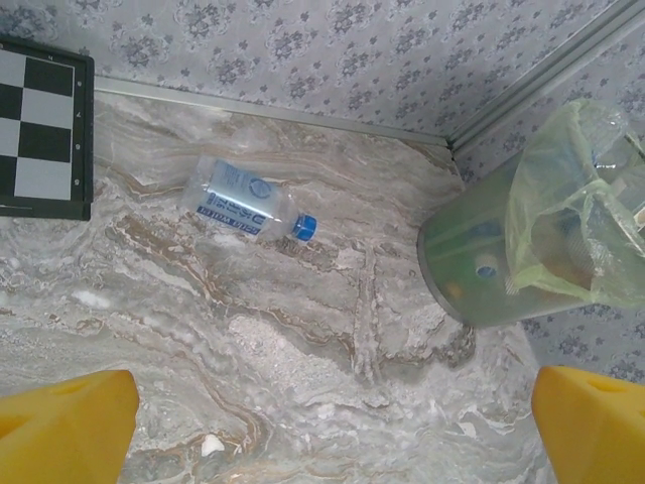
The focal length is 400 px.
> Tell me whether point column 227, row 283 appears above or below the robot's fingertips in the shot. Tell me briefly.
Point column 227, row 283 appears above the robot's fingertips in the shot.
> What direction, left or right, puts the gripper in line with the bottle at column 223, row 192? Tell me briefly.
The bottle at column 223, row 192? left.
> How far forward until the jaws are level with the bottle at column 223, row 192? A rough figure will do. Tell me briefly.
343 millimeters or so.
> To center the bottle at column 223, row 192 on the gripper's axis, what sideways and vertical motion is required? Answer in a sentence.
Move 119 millimeters to the left and 65 millimeters down.
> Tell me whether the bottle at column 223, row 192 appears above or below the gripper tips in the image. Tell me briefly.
In the image, the bottle at column 223, row 192 is above the gripper tips.
